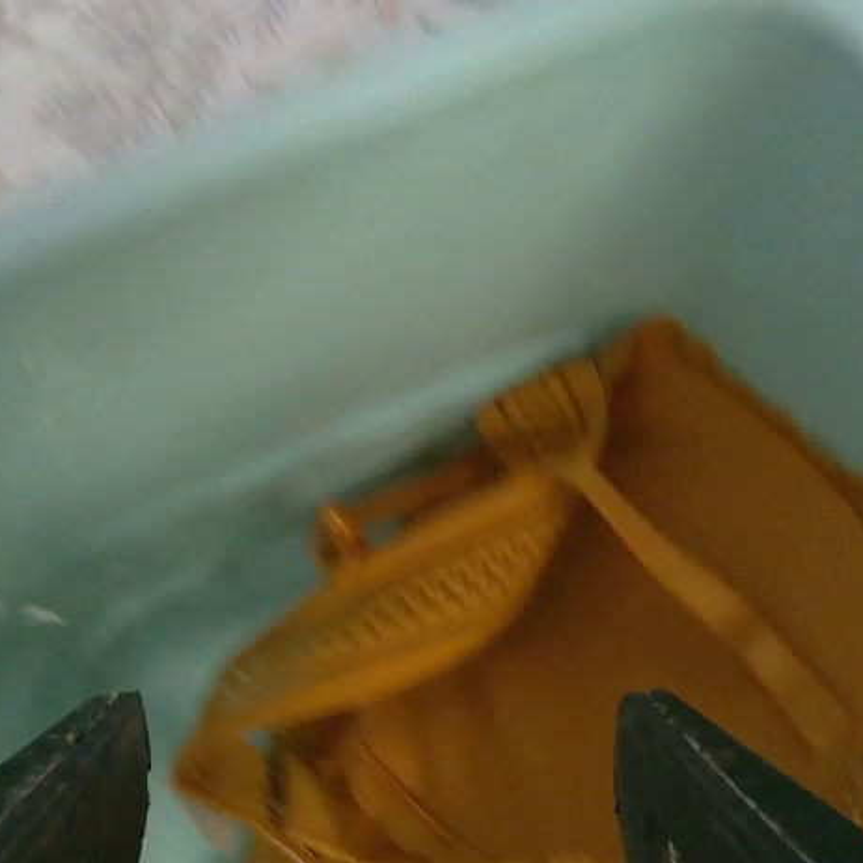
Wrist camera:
How far does the hand need to go straight ahead to be even with the teal tub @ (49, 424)? Reply in plain English. 6.8 cm along the approach axis.
For alignment with the teal tub, how much vertical motion in the tool frame does the gripper need? Reply in plain English. Around 1.0 cm up, I think.
Along the approach direction, how far is the bag @ (647, 548) past the fingertips? Reply in plain English. I'd say 6.6 cm.
Which way is the bag @ (647, 548), left or right of the gripper jaws? Reply in plain English. Hmm, right.
Which way to the teal tub from the tool tip, left or right? Reply in plain English. Left, no doubt.
